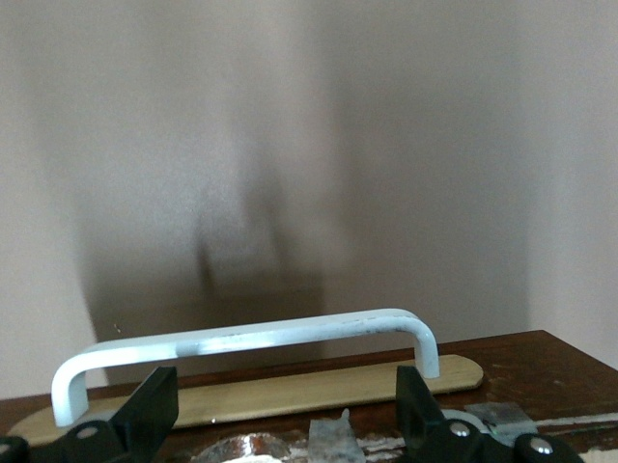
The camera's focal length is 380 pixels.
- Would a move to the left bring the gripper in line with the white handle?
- yes
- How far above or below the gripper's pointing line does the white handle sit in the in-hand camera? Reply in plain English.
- Shift 0.009 m down to line up.
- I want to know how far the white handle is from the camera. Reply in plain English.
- I'd say 0.165 m.
